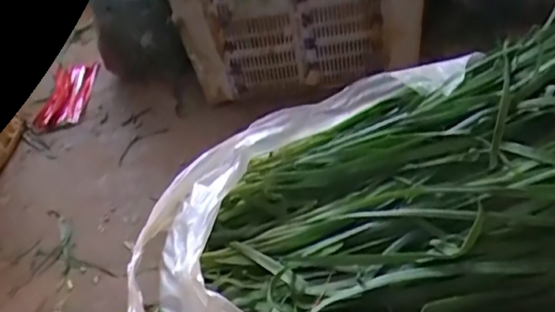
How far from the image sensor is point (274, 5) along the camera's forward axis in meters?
1.260

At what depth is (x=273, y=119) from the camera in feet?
2.091

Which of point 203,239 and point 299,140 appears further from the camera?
point 299,140

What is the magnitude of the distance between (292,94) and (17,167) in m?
0.727

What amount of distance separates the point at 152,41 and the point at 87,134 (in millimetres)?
295

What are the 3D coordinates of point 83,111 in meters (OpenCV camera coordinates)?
(-0.546, -0.125, 1.590)

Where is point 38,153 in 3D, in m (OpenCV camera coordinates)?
(-0.620, -0.007, 1.465)

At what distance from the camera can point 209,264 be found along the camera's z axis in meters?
0.558

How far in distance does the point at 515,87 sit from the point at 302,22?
0.786 meters

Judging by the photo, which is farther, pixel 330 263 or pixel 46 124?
pixel 46 124

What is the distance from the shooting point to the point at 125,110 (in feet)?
5.048

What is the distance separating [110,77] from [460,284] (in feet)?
4.678

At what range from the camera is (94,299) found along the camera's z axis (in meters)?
1.042

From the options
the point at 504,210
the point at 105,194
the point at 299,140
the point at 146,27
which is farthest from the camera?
the point at 146,27

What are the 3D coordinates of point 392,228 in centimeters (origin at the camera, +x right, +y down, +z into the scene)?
(10.5, 6.6, 51.6)

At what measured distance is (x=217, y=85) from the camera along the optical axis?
1.404 meters

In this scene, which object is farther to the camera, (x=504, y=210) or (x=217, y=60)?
(x=217, y=60)

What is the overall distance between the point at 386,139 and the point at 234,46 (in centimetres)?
82.3

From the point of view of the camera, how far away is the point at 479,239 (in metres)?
0.486

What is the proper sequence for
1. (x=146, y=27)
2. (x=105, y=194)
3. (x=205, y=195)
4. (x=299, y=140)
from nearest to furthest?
(x=205, y=195)
(x=299, y=140)
(x=105, y=194)
(x=146, y=27)

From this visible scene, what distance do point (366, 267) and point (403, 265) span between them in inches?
1.27

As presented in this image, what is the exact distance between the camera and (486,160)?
51.3 cm

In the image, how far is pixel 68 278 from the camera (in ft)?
3.640
